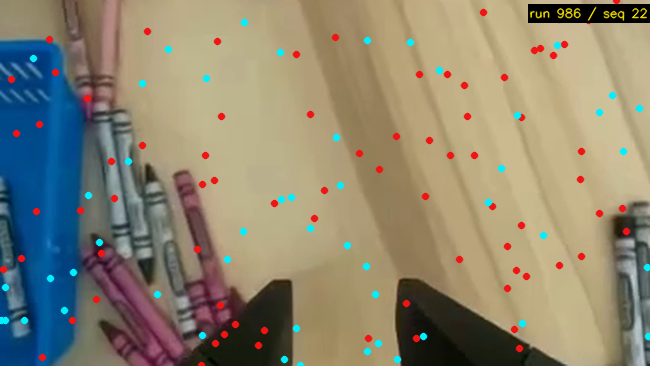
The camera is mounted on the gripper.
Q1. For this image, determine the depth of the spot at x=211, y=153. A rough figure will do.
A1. The camera is 29cm from the spot at x=211, y=153.

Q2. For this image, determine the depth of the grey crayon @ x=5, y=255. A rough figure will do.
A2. Somewhere near 27cm.

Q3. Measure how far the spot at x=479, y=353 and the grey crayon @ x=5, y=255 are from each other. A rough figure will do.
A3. 27cm

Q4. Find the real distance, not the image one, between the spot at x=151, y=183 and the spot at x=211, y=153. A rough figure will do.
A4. About 3cm apart.

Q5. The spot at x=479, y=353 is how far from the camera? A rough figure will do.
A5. Roughly 7cm.

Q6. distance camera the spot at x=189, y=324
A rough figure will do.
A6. Estimated at 27cm.

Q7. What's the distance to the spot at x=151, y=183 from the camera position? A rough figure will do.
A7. I'd estimate 28cm.

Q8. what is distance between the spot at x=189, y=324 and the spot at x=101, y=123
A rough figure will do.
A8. About 11cm apart.

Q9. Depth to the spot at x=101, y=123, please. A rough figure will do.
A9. Looks like 28cm.

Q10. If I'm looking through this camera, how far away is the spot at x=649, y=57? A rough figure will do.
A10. About 30cm from the camera.

